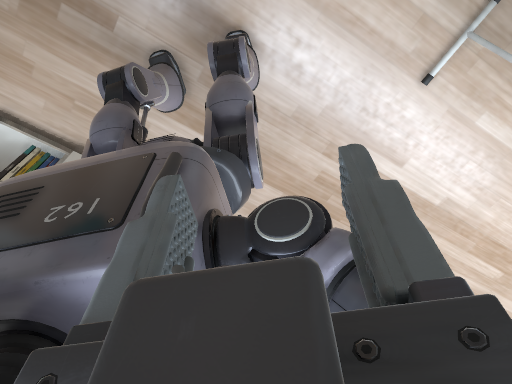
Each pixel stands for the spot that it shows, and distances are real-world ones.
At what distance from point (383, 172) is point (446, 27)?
0.63m

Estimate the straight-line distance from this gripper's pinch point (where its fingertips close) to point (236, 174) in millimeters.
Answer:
552

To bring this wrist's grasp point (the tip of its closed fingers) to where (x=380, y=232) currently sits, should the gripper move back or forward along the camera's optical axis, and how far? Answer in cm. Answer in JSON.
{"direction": "back", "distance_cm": 5.6}

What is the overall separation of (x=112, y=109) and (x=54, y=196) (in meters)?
0.53

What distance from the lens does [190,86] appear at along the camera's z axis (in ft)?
4.83

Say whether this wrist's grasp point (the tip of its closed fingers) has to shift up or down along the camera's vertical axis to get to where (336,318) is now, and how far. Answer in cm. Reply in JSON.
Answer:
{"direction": "down", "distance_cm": 2.6}

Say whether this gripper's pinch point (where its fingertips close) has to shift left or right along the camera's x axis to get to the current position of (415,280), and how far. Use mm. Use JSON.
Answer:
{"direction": "right", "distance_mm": 34}

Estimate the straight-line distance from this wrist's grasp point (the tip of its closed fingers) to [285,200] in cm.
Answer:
22.0

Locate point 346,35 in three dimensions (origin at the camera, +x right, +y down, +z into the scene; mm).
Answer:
(337, -583, 1371)

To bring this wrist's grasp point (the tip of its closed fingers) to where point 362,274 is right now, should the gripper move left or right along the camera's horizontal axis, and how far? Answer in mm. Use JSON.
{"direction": "right", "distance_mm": 32}

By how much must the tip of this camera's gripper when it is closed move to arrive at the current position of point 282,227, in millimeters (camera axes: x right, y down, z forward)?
(22, 35, 189)

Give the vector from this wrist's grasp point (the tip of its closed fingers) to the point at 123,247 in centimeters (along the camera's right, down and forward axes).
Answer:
(-4.6, 2.0, -4.0)

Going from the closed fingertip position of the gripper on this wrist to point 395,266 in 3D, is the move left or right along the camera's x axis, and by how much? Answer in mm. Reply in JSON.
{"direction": "right", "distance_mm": 31}

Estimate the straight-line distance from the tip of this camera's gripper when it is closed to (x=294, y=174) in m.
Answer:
1.55

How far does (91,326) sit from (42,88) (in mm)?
1664

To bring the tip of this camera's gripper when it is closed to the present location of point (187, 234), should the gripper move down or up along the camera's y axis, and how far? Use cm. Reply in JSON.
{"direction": "down", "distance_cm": 1.9}

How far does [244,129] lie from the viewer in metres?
0.86

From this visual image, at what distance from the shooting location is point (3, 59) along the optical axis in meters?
1.41

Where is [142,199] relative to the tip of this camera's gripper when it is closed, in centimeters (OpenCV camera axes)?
(-11.5, 0.9, 20.5)

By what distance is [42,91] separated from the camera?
1.48 meters
